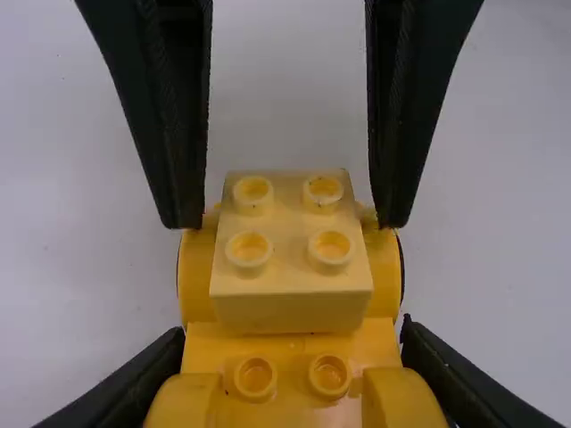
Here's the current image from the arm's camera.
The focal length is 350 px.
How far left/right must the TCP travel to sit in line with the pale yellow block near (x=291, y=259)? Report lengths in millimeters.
left by 1
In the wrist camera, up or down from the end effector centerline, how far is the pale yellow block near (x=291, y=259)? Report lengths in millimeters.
up by 34
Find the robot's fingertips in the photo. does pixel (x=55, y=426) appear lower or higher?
lower
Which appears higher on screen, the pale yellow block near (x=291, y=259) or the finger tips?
the pale yellow block near (x=291, y=259)
